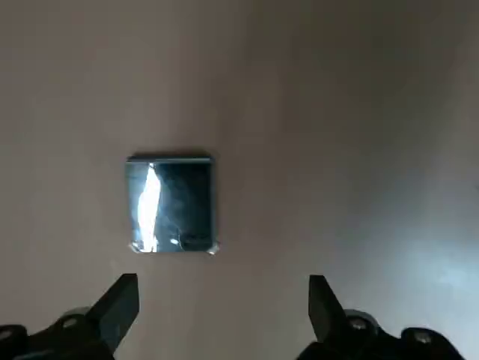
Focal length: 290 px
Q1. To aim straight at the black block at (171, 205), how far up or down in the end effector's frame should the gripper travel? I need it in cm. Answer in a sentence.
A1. In the end effector frame, the vertical misalignment between the approach axis and the black block at (171, 205) is 2.0 cm up.

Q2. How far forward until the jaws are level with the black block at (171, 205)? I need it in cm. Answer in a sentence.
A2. Along the tool axis, the black block at (171, 205) sits beyond the tool tip by 9.7 cm.

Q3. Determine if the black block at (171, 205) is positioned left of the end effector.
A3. yes

